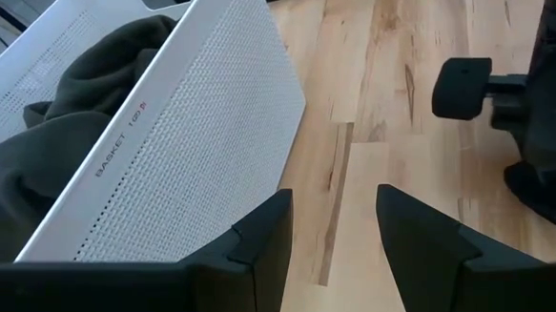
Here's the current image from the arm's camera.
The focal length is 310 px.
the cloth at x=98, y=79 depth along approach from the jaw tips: 17.1 centimeters.
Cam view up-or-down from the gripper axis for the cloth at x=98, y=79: Up.
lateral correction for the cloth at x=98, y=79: Left by 19.1 centimeters.
